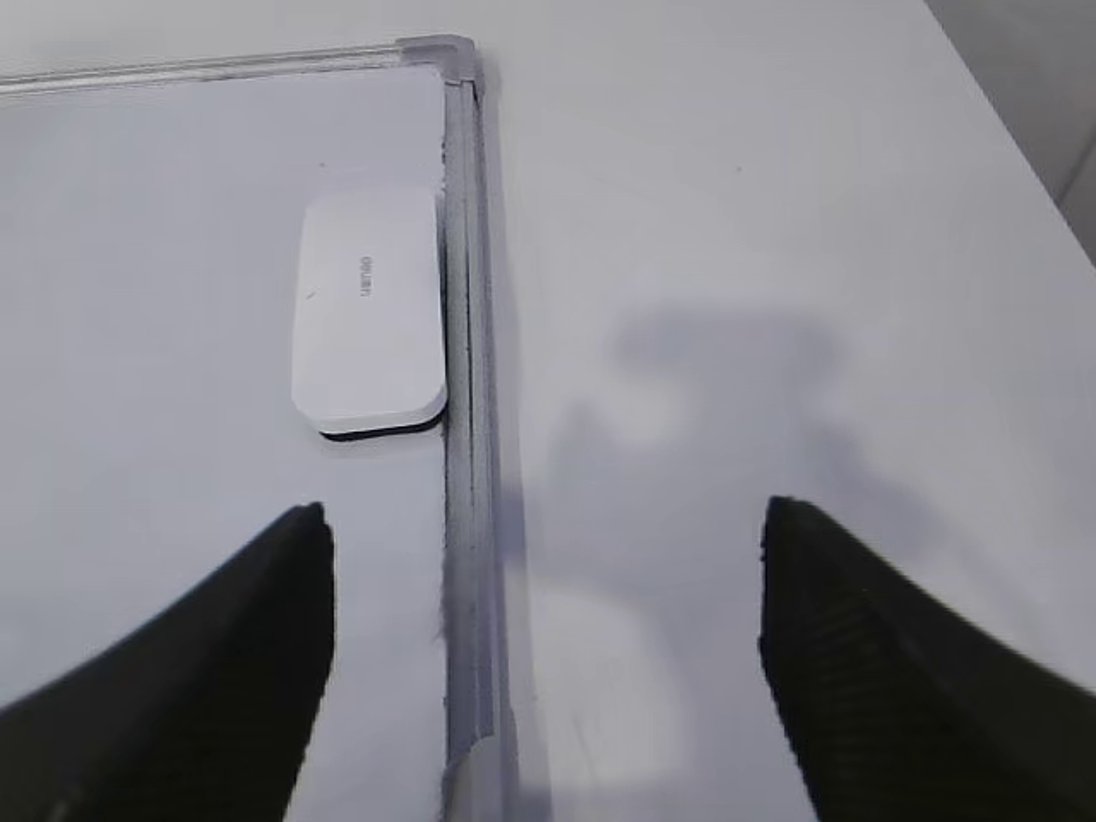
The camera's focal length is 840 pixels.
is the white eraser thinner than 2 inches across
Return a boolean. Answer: False
